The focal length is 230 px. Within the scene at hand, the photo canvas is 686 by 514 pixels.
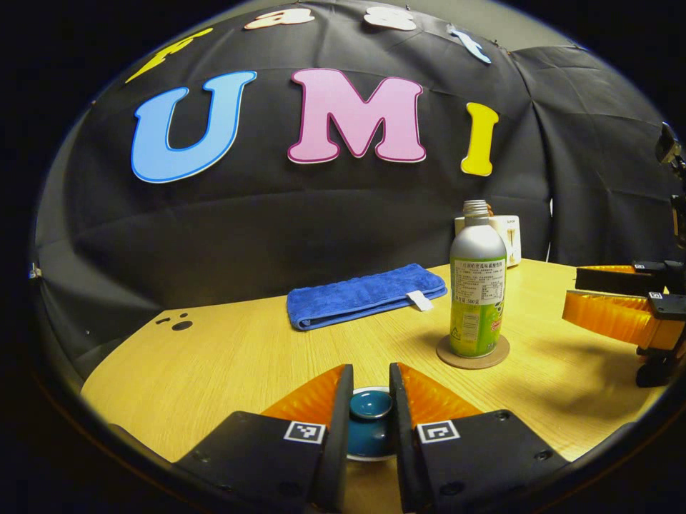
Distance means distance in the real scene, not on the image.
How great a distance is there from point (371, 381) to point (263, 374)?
139 millimetres

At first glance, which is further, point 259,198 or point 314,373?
point 259,198

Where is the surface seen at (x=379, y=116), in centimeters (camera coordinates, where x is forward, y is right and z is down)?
(47.0, 7.8, -40.2)

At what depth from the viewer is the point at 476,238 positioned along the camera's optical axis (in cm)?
18.0

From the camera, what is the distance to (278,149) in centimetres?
44.6

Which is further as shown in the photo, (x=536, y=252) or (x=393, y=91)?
(x=536, y=252)

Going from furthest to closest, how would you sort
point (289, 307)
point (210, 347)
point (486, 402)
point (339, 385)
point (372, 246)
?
point (372, 246) → point (289, 307) → point (210, 347) → point (486, 402) → point (339, 385)

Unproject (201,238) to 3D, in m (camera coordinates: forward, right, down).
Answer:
(0.459, -0.330, -0.049)

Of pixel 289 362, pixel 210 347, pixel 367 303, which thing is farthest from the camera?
pixel 367 303

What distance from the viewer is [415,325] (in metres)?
0.338

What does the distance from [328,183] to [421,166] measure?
0.263 m

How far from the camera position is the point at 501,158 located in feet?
1.831

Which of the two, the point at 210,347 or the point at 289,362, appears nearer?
the point at 289,362

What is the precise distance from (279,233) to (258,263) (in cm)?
9.4

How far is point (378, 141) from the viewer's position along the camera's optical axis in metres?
0.495

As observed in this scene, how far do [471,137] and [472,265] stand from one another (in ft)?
2.053

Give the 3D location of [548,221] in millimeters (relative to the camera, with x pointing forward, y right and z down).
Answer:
(608, 784, -166)

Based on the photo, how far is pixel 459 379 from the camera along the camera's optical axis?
0.181 m

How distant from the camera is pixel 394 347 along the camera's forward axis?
0.930 ft

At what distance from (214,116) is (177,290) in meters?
0.487

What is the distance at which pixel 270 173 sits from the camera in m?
0.461

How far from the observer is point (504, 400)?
0.127m

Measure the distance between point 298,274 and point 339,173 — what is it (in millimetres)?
295
